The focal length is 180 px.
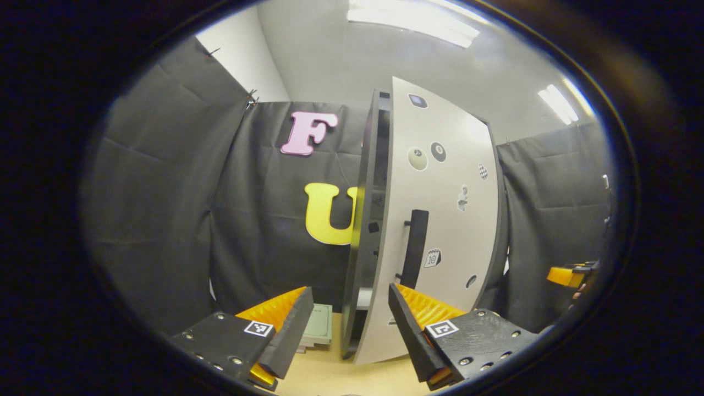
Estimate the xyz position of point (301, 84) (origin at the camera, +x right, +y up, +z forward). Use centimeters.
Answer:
(-75.3, 200.7, 205.0)

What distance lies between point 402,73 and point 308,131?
1718 millimetres

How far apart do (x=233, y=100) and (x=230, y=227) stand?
88.3cm

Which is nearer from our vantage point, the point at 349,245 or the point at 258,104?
the point at 349,245

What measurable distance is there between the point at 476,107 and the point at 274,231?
8.700ft

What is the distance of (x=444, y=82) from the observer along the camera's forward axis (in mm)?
1435

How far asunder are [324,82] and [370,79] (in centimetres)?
68.9

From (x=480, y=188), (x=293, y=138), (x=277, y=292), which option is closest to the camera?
(x=480, y=188)

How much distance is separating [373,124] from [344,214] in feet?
1.75

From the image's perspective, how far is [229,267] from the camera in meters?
0.69

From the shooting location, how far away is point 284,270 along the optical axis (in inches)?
29.55

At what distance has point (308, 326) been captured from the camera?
47.3 cm

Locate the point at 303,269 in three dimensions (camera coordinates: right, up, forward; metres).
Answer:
(-0.223, -0.373, 0.760)

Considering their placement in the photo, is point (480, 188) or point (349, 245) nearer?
point (480, 188)

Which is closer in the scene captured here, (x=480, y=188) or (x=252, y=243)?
(x=480, y=188)

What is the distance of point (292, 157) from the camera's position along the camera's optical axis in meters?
0.86

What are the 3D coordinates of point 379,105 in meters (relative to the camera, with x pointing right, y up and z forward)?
(0.080, 0.298, 0.412)

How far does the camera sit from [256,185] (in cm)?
80.0

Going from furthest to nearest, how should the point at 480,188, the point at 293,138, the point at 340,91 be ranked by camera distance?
1. the point at 340,91
2. the point at 293,138
3. the point at 480,188

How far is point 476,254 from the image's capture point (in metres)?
0.34

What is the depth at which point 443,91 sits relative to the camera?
1.57m

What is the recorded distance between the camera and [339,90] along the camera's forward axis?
2076 millimetres

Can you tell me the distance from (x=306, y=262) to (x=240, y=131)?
3.005 feet
